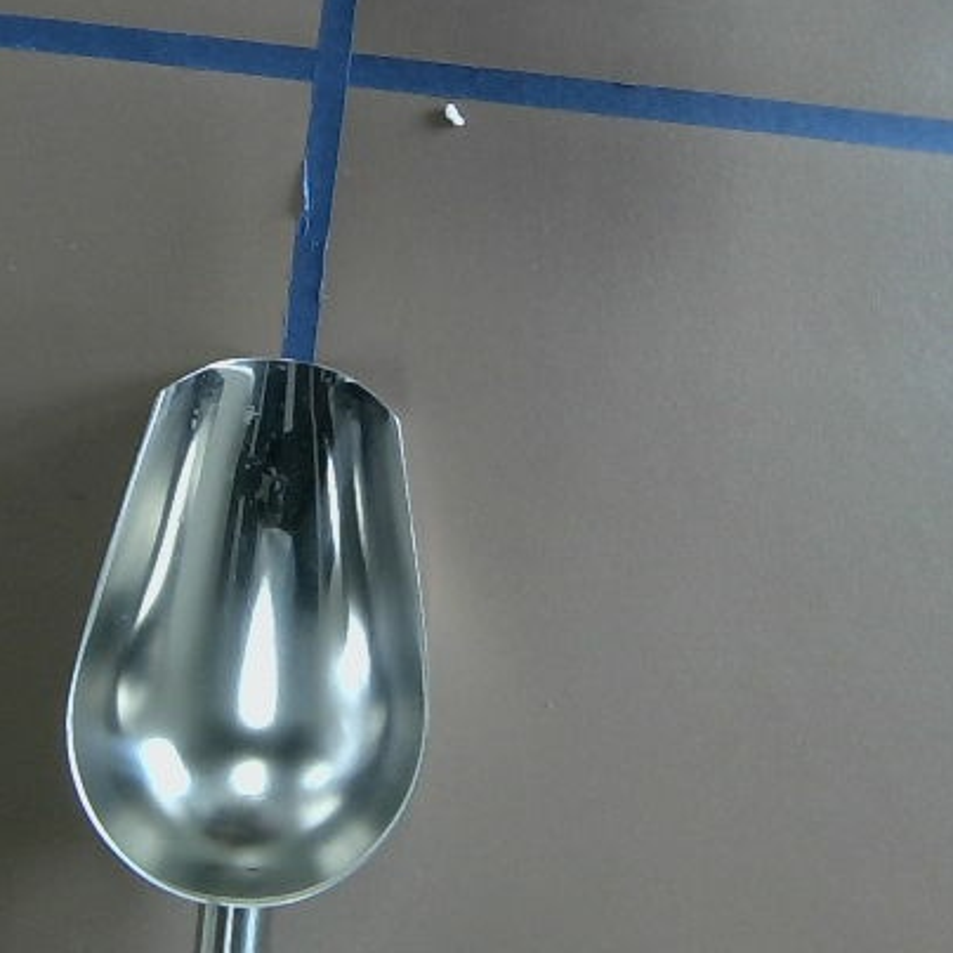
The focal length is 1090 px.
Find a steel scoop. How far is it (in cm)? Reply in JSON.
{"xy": [246, 723], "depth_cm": 30.5}
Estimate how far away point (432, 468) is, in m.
0.33
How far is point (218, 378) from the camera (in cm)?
32.2
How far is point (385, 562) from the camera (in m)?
0.31
